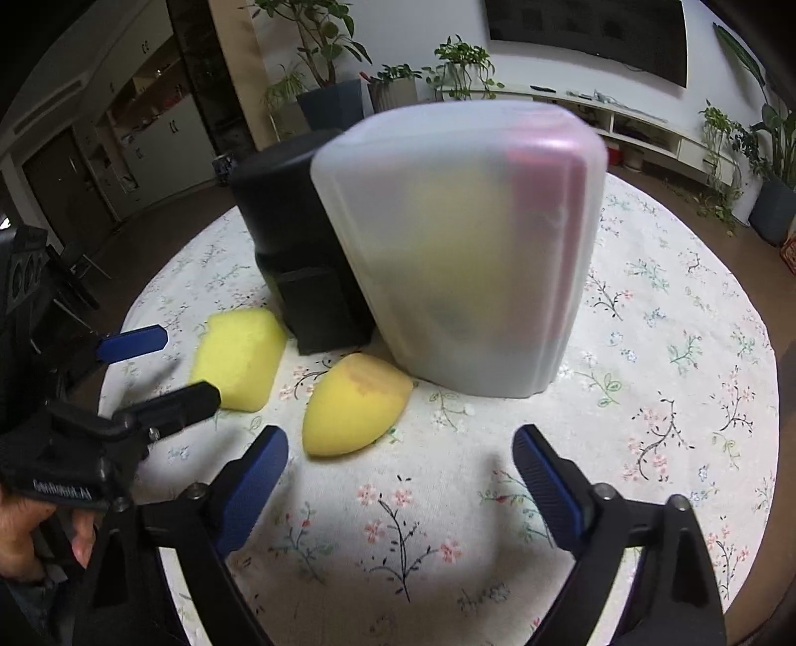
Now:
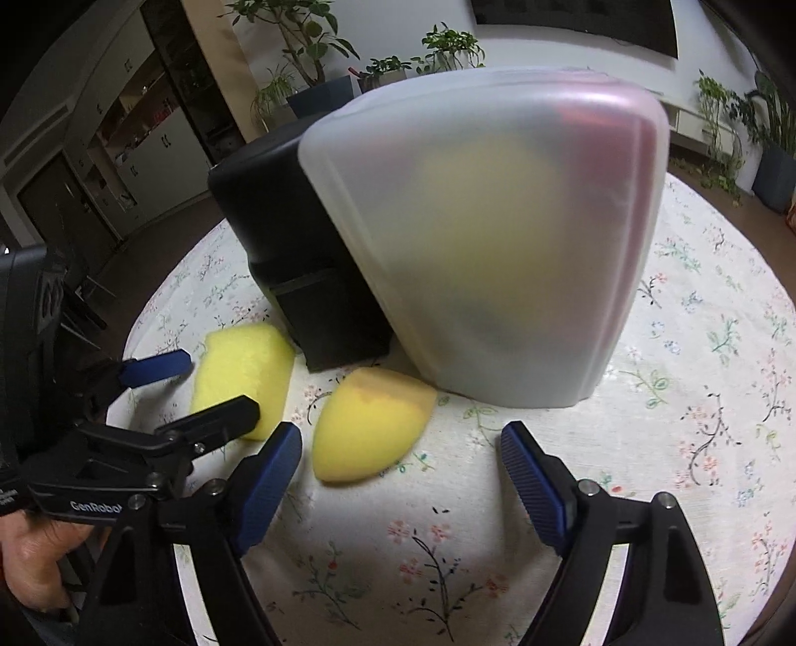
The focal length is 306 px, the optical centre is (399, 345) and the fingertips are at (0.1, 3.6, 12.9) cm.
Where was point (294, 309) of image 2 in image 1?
[291, 298]
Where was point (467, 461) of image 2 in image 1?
[430, 437]
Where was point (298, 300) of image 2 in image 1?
[296, 291]
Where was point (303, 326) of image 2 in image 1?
[297, 313]
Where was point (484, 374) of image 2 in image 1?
[450, 365]
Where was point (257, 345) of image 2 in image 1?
[254, 328]
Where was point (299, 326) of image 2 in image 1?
[294, 313]
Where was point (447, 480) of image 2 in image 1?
[412, 452]
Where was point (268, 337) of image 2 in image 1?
[264, 322]
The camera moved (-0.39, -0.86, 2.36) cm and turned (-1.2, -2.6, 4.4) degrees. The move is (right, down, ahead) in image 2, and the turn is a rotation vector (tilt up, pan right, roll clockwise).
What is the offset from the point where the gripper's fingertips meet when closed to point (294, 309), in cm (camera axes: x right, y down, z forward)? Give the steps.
Same point in image 1: (291, 298)
Lens distortion: too large to triangulate
Estimated depth: about 13.6 cm
Right of the camera: about -4.9 cm
Down from the camera: about -1.7 cm
From the fingertips = (right, down, depth) - fingertips = (-4.9, -1.7, 13.6) - (0.1, 3.6, 12.9) = (-5.0, -5.3, 0.7) cm
Between the fingers? no
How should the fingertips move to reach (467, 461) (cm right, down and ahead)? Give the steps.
Same point in image 1: (430, 437)
Lens distortion: too large to triangulate
Estimated depth: about 12.1 cm
Right of the camera: about 2.9 cm
Down from the camera: about 4.9 cm
From the fingertips = (right, down, depth) - fingertips = (2.9, 4.9, 12.1) - (0.1, 3.6, 12.9) = (2.8, 1.3, -0.8) cm
Between the fingers? maybe
